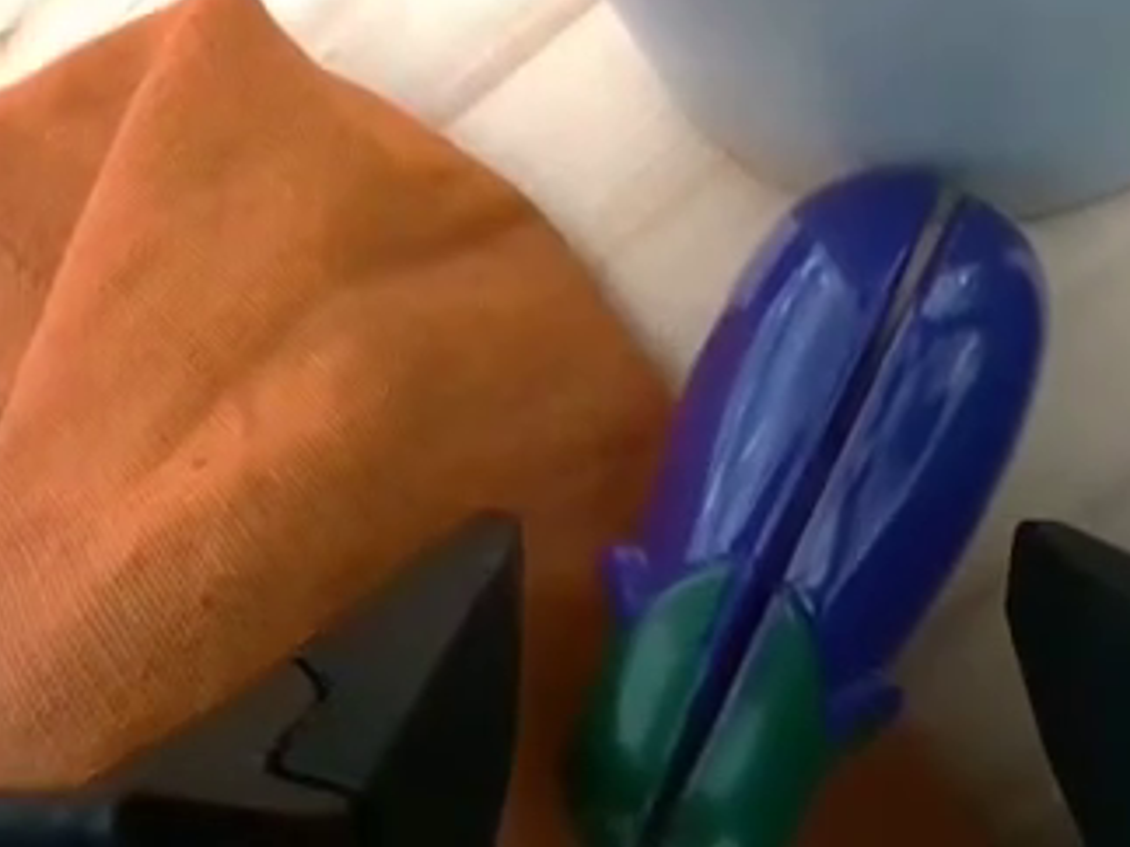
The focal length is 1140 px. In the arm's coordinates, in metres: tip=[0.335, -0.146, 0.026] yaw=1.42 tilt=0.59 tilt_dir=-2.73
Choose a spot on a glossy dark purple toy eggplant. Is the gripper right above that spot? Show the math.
Glossy dark purple toy eggplant: pixel (862, 376)
Where the gripper would land: (760, 568)
Offset right in the picture ≈ 0.010 m
Offset up in the picture ≈ 0.018 m
Picture right, in the arm's axes = (cos(yaw), sin(yaw)) = (cos(1.42), sin(1.42)) = (0.150, 0.989)
Picture up, in the arm's axes = (-sin(yaw), cos(yaw)) = (-0.989, 0.150)
Move = offset right × picture right + offset up × picture up = 0.010 × (0.150, 0.989) + 0.018 × (-0.989, 0.150) = (-0.016, 0.013) m
Target = tip + move = (0.335, -0.146) + (-0.016, 0.013) = (0.319, -0.133) m
Length of the move = √((-0.016)² + 0.013²) = 0.021 m
Lined up (within 0.02 m)? 0.021 ≥ 0.02, so no
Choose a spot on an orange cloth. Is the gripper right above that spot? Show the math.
Orange cloth: pixel (211, 334)
Where the gripper would land: (760, 568)
Offset right in the picture ≈ -0.054 m
Offset up in the picture ≈ 0.023 m
Picture right, in the arm's axes = (cos(yaw), sin(yaw)) = (cos(1.42), sin(1.42)) = (0.150, 0.989)
Picture up, in the arm's axes = (-sin(yaw), cos(yaw)) = (-0.989, 0.150)
Move = offset right × picture right + offset up × picture up = -0.054 × (0.150, 0.989) + 0.023 × (-0.989, 0.150) = (-0.031, -0.050) m
Target = tip + move = (0.335, -0.146) + (-0.031, -0.050) = (0.304, -0.196) m
Length of the move = √((-0.031)² + (-0.050)²) = 0.059 m
Lined up (within 0.02 m)? 0.059 ≥ 0.02, so no
